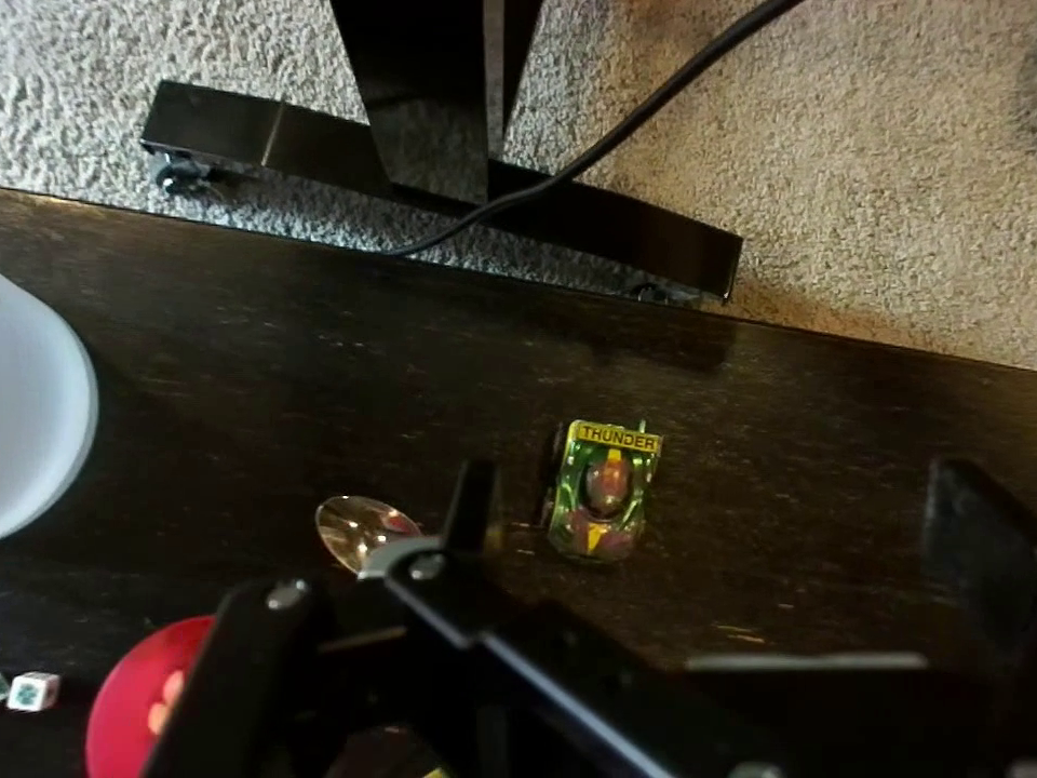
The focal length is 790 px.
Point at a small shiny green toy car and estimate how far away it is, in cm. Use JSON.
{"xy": [608, 455], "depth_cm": 45.6}
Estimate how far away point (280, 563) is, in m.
0.463
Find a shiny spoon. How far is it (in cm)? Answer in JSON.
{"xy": [363, 525], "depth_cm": 45.0}
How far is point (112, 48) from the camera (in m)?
0.948
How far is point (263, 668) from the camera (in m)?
0.093
